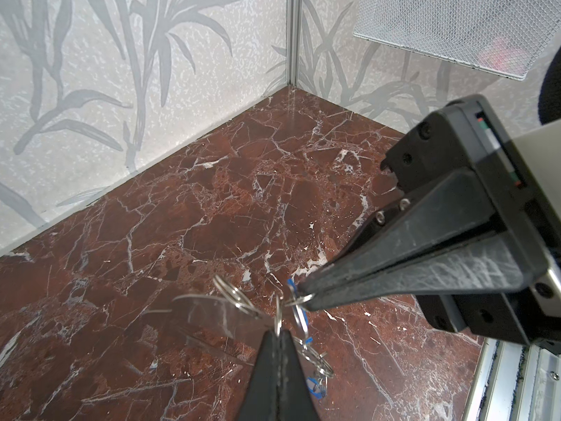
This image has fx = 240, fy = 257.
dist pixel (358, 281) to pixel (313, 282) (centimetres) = 1.8
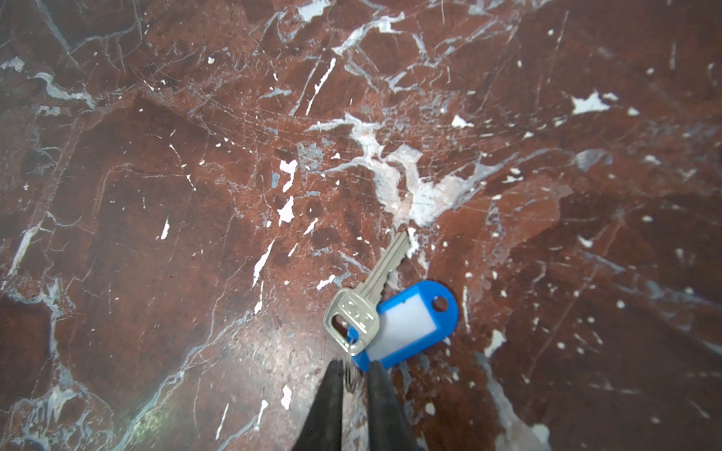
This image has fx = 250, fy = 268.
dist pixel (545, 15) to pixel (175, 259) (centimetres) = 22.5
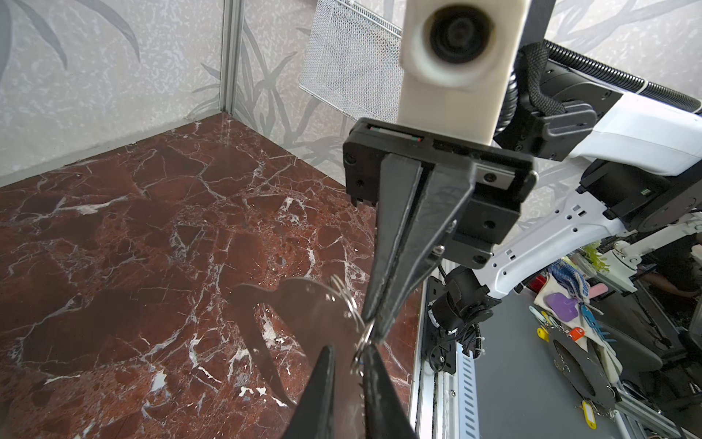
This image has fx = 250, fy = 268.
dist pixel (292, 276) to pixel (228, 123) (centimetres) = 49.7
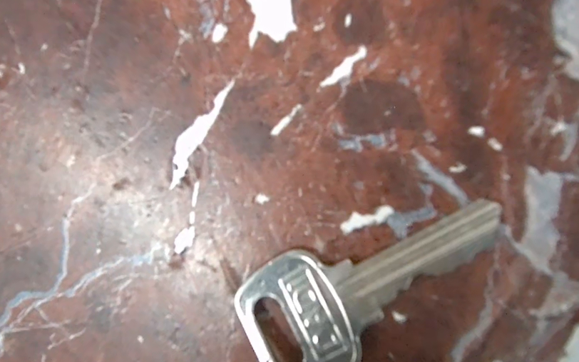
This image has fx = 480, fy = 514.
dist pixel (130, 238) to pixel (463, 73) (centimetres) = 7.4
